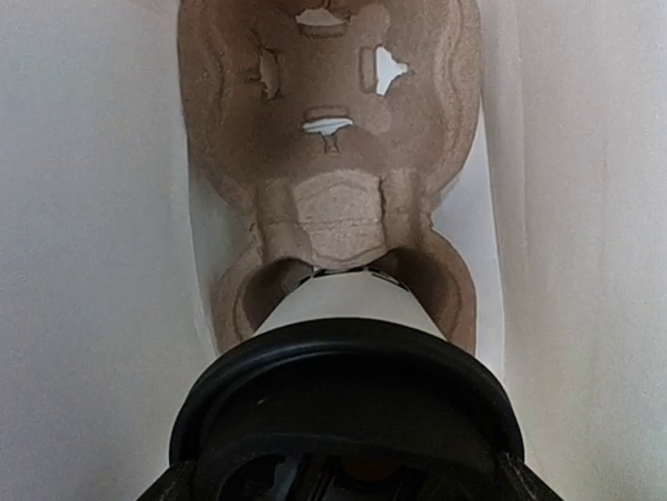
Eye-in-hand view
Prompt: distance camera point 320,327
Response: About 8.6 cm

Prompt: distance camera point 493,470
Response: About 7.6 cm

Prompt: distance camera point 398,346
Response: About 8.4 cm

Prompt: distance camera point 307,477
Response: About 7.8 cm

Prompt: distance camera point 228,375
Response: About 8.5 cm

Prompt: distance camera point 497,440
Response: About 8.8 cm

